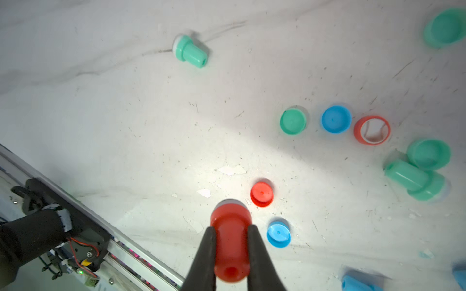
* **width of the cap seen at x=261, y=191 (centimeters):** 3
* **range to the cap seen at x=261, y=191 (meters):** 0.19
